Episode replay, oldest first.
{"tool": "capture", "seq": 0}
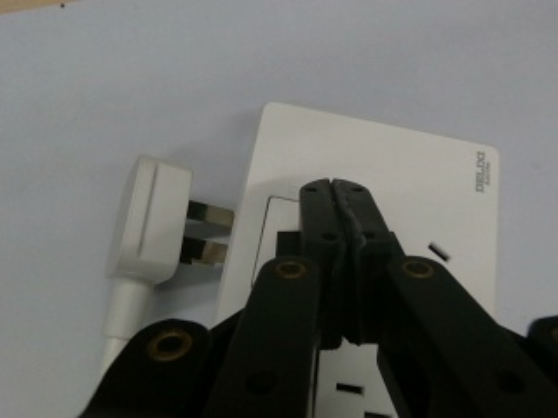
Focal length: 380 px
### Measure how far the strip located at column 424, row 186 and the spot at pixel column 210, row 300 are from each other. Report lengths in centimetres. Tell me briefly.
I'd say 8.4 centimeters.

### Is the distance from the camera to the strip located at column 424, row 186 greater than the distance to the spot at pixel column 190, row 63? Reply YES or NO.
NO.

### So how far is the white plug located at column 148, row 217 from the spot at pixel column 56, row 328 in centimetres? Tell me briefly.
It's about 6.0 centimeters.

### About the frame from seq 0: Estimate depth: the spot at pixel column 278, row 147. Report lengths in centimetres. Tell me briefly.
About 12.6 centimeters.

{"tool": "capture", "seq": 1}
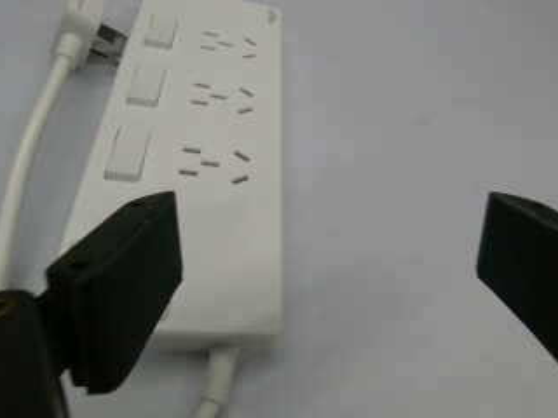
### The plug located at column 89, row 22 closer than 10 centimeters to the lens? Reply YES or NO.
NO.

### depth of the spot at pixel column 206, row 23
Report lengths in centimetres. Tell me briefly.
It's roughly 22.9 centimeters from the lens.

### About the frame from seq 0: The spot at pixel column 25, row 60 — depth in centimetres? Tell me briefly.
About 15.7 centimeters.

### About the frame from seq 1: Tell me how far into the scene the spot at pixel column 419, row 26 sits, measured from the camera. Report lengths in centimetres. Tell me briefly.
That's 33.2 centimeters.

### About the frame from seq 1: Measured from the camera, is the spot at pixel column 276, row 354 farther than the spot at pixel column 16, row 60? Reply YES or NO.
NO.

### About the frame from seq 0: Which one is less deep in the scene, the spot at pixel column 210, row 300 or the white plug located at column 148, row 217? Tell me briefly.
I'd say the white plug located at column 148, row 217.

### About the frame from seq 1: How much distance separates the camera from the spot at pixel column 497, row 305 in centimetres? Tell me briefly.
About 19.8 centimeters.

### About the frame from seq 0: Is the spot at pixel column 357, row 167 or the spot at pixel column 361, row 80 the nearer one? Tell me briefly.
It looks like the spot at pixel column 357, row 167 is nearer.

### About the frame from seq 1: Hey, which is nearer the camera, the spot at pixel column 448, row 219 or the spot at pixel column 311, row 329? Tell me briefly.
That would be the spot at pixel column 311, row 329.

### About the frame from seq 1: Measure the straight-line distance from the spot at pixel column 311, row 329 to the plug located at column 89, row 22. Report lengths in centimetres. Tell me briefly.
19.0 centimeters or so.

